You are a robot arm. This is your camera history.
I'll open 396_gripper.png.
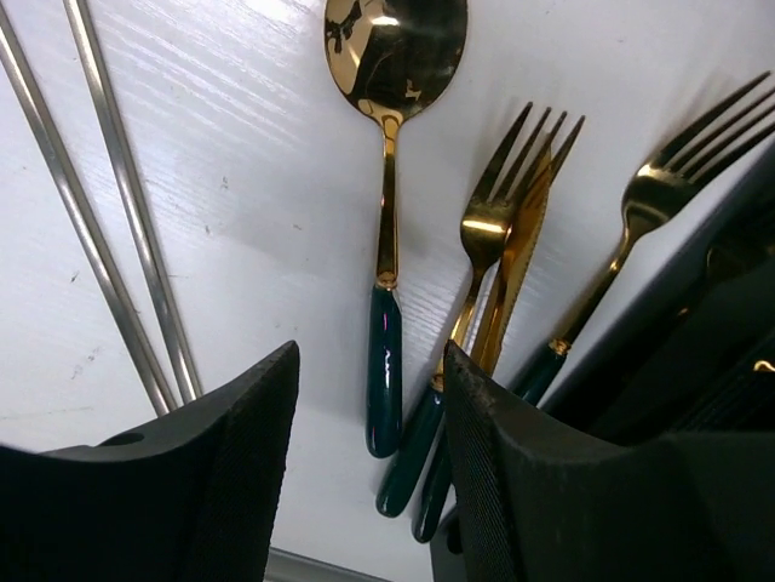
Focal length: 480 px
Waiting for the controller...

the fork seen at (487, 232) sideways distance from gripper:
4.1 centimetres right
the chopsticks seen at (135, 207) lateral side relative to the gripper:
Left
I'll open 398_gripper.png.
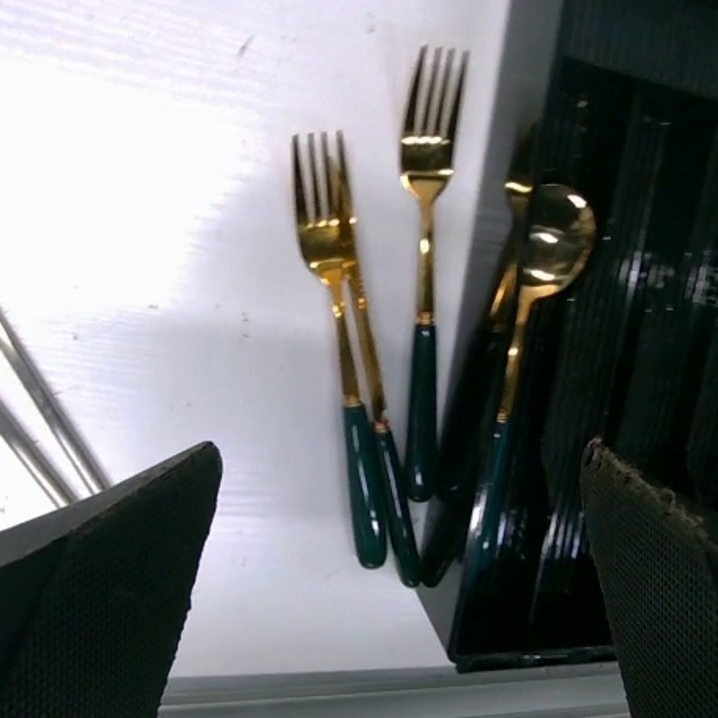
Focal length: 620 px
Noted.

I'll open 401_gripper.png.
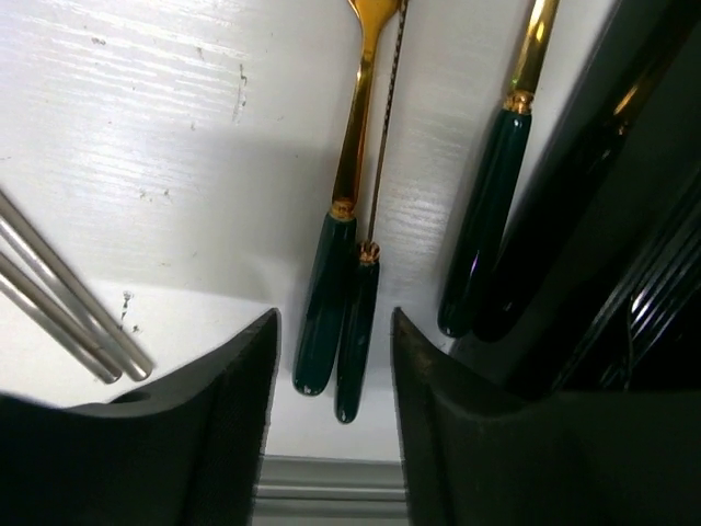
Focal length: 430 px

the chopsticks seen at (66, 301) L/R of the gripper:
Left
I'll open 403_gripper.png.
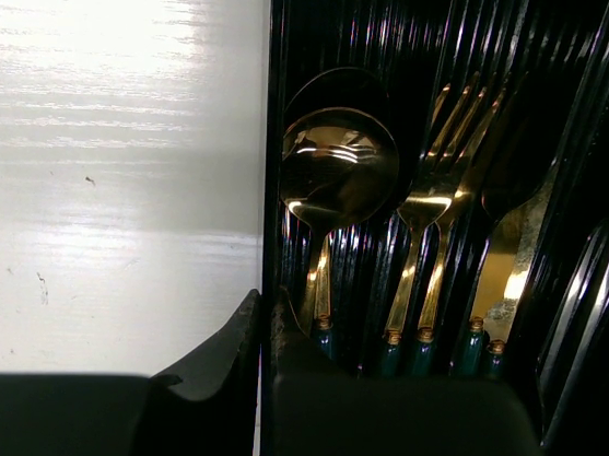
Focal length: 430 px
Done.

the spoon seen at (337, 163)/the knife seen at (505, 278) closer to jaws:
The spoon
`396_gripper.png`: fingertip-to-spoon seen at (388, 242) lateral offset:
0.6 centimetres right
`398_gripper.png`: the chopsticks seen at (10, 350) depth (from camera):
23.0 centimetres
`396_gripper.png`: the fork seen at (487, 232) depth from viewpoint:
16.7 centimetres
